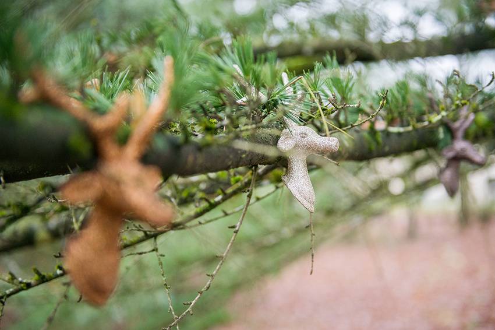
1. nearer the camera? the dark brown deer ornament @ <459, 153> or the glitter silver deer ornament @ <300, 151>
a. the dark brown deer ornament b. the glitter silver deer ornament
b.
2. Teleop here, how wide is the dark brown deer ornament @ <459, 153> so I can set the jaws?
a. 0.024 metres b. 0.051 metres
b.
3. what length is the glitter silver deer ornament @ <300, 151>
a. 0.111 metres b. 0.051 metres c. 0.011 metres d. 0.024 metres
a.
